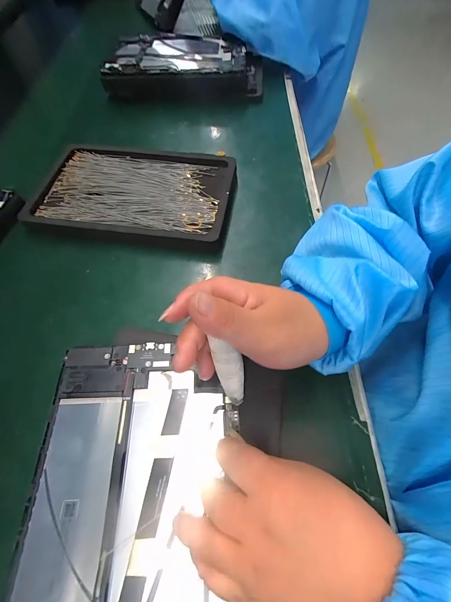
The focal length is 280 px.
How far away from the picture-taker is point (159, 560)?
6.98 inches

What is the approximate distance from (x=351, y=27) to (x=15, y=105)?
0.93 metres

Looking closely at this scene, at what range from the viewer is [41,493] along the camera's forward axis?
20.1 centimetres

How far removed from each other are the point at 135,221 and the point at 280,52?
43.2cm

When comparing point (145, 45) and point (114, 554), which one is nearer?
point (114, 554)

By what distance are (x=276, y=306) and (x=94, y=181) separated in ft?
1.06

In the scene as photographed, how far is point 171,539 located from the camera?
180 mm

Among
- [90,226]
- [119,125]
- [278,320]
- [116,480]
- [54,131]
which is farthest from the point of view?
[54,131]

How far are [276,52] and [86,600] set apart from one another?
72.1 cm

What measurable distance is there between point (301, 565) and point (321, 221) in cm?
23.4

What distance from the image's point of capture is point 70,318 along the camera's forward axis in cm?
30.2

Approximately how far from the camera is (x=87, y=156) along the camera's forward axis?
0.40 m

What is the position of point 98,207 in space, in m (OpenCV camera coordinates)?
(-0.159, -0.117, 0.356)

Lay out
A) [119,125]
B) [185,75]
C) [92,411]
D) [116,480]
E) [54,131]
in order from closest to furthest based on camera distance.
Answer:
[116,480]
[92,411]
[185,75]
[119,125]
[54,131]

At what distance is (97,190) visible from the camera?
14.50 inches

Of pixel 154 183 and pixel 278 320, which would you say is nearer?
pixel 278 320

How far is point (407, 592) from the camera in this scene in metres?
0.12

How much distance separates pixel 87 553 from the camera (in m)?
0.18

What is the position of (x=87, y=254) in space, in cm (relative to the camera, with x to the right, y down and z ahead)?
(-16.0, -5.4, 33.0)

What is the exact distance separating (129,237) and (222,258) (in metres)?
0.11

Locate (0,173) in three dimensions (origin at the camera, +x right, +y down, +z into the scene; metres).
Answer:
(-0.829, -0.470, 1.047)

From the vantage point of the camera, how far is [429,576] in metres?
0.12

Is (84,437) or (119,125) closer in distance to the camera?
(84,437)
